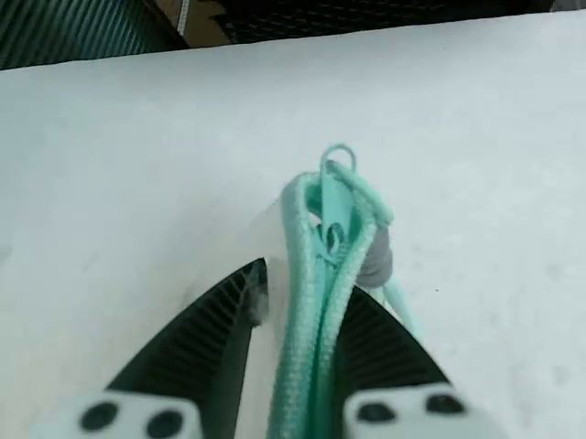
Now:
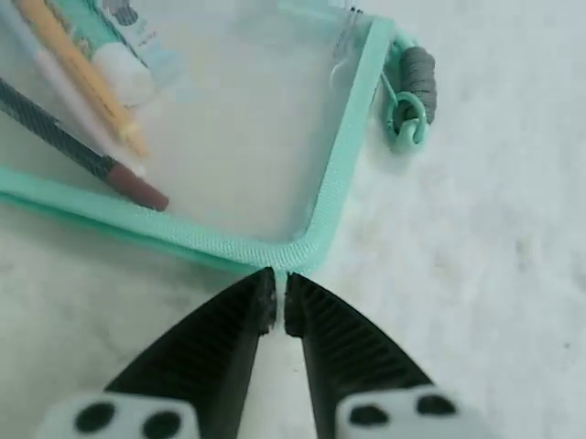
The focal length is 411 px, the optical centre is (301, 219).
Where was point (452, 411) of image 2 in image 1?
on the gripper
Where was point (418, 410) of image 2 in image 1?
on the gripper
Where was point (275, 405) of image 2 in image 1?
out of view
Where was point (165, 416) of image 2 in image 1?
on the gripper
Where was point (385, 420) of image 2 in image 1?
on the gripper
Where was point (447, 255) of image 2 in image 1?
out of view
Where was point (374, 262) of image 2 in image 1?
out of view
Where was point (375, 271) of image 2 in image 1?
out of view
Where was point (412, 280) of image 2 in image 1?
out of view
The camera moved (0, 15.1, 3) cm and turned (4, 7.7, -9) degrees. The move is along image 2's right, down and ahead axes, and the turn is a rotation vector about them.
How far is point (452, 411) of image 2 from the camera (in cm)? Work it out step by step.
Match in image 1: it moves with the camera, so can't triangulate
Depth ~ 7.7 cm
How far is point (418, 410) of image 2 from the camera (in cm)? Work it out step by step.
Match in image 1: it moves with the camera, so can't triangulate
Depth ~ 7.7 cm
